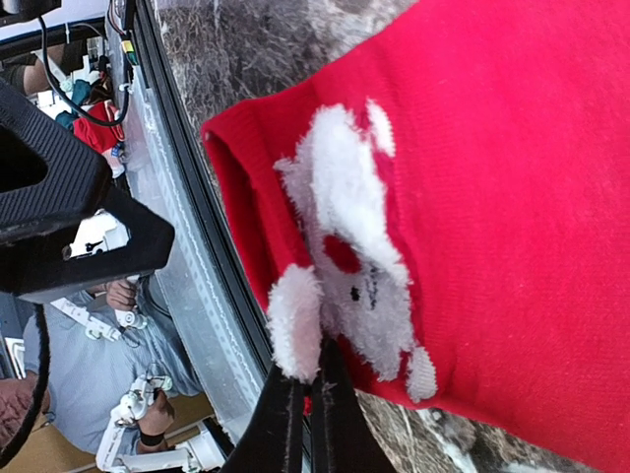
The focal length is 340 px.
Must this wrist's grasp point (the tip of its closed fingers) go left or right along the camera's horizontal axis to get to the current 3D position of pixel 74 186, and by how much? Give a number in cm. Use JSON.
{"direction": "left", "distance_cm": 5.3}

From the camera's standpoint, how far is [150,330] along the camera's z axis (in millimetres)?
890

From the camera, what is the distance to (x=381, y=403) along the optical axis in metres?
0.100

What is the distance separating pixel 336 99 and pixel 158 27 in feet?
0.635

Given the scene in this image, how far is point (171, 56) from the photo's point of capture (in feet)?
0.574

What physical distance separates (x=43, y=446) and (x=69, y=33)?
1405 millimetres

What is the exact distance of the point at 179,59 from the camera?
0.535 ft

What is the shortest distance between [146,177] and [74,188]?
32.0 cm

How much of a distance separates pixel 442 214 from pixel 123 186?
2.389ft

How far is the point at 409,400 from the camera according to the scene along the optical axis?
66 mm

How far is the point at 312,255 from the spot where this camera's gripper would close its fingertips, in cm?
2.6

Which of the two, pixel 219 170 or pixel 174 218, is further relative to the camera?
pixel 174 218

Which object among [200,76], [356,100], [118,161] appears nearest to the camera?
[356,100]

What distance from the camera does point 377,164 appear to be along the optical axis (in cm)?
6.1

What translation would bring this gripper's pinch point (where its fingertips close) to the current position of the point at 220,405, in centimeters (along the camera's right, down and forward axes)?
(-13.3, 23.0, 38.7)

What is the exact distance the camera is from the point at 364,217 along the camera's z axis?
0.064 m

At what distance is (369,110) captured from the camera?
60 mm

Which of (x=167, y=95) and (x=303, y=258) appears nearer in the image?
(x=303, y=258)

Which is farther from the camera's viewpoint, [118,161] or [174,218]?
[118,161]

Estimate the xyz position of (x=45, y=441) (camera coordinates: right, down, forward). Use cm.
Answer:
(-101.7, 80.1, 88.0)

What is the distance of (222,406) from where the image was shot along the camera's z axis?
1.410 feet

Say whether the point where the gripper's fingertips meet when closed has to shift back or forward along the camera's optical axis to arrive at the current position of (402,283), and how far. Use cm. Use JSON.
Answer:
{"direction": "back", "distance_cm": 1.7}

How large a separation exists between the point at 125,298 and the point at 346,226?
934 mm

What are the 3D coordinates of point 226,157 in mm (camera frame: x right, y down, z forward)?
(-17, -18, 72)

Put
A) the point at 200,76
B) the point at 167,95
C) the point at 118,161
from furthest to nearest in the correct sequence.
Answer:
the point at 118,161, the point at 167,95, the point at 200,76

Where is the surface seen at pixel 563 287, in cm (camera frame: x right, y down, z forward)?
(3.8, 0.7, 3.9)

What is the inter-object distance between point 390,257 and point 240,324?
0.162m
